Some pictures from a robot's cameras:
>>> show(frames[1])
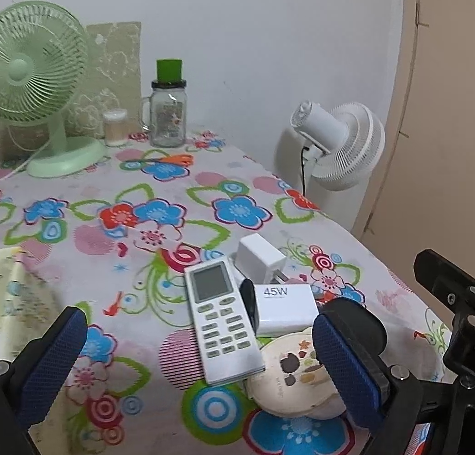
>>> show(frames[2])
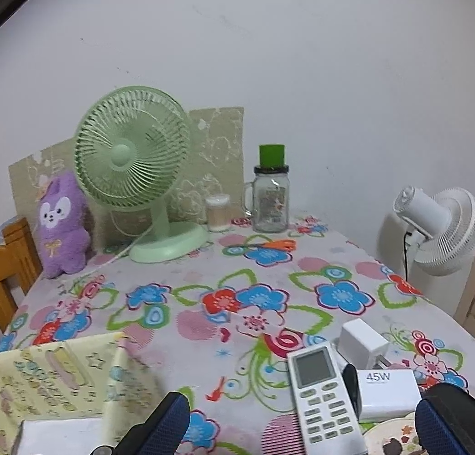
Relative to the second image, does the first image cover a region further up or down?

down

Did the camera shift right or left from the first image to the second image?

left

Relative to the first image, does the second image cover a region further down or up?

up

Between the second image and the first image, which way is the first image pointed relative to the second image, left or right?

right

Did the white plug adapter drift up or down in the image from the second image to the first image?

up

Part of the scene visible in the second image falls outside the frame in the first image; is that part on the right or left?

left

